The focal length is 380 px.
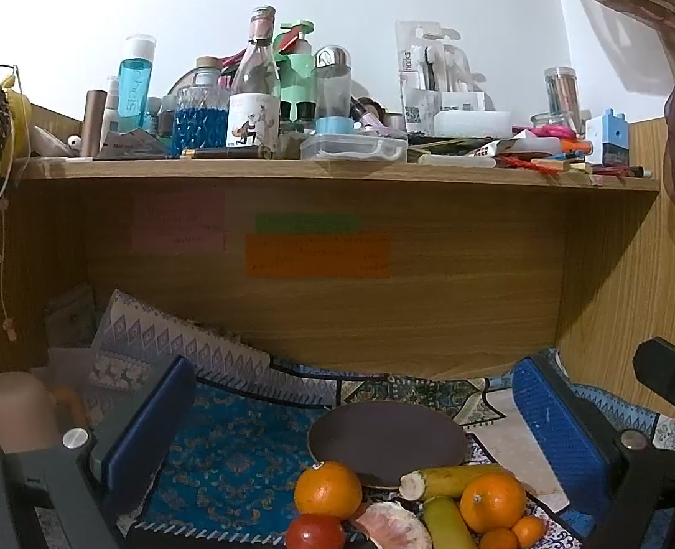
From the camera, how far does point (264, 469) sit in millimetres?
398

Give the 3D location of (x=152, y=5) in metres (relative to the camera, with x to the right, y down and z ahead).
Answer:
(-0.313, -0.433, 0.458)

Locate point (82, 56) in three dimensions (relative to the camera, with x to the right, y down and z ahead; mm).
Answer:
(-437, -353, 457)

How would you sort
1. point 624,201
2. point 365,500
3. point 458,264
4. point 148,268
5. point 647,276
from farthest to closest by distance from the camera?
point 458,264
point 148,268
point 624,201
point 647,276
point 365,500

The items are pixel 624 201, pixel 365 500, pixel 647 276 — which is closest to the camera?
pixel 365 500

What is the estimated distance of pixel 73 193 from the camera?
1.502ft

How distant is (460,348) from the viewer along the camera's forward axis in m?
0.594

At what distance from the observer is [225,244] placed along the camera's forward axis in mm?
529

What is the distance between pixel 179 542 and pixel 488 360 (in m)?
0.534

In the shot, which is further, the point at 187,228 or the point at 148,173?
the point at 187,228

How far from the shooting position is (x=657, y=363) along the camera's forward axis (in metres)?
0.102

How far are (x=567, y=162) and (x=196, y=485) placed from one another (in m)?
0.532

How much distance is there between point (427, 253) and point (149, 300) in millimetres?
428

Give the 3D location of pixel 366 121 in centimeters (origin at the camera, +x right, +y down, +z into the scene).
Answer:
(3.3, -18.0, 42.5)

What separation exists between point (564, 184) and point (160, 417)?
39.7 cm

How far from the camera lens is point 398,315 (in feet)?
1.881

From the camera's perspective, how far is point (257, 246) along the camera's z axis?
1.752 ft

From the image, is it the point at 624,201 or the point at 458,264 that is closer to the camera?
the point at 624,201

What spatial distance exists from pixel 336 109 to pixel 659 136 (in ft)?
1.386

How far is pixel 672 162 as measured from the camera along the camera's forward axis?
25.4 centimetres

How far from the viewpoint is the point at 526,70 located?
54.0 cm

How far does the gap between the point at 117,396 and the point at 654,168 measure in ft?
2.336

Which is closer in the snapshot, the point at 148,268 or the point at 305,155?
the point at 305,155
